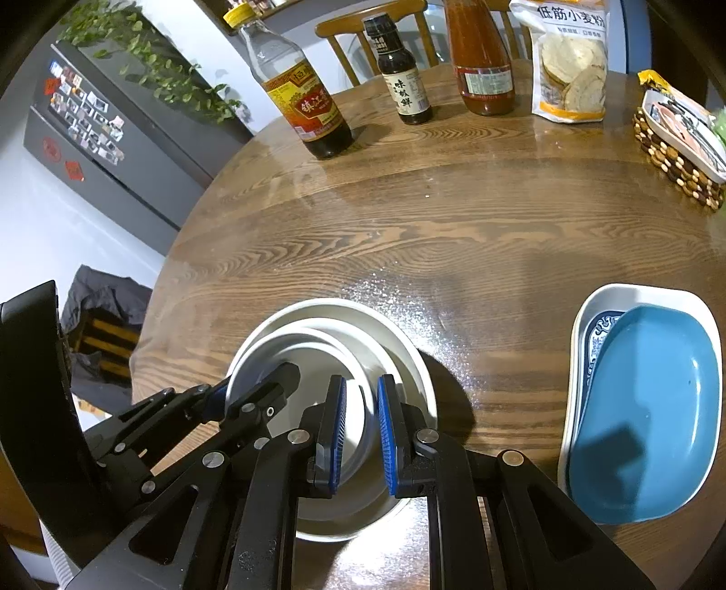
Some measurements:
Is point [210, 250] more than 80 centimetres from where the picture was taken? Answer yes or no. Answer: No.
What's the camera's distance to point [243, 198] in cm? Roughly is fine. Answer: 38 centimetres.
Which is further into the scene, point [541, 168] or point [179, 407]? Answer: Point [541, 168].
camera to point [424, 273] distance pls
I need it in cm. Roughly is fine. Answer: 21 centimetres.
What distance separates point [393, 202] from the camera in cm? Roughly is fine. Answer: 25 centimetres.
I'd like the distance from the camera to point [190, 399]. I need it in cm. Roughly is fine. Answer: 13 centimetres.
